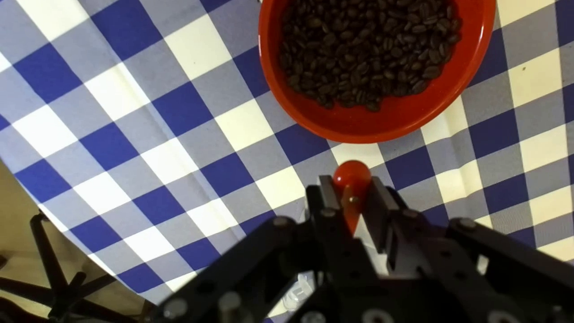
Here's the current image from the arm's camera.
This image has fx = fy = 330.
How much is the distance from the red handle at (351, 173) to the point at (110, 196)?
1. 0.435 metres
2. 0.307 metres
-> 2. 0.307 metres
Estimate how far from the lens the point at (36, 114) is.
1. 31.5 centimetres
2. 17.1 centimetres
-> 1. 31.5 centimetres
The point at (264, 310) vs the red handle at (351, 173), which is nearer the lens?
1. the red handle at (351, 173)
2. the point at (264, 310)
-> 2. the point at (264, 310)
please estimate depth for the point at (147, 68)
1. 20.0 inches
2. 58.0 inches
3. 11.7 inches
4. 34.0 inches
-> 3. 11.7 inches
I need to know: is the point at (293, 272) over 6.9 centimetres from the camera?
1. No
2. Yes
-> 2. Yes
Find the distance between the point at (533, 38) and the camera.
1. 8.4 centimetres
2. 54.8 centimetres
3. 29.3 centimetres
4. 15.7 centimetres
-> 3. 29.3 centimetres
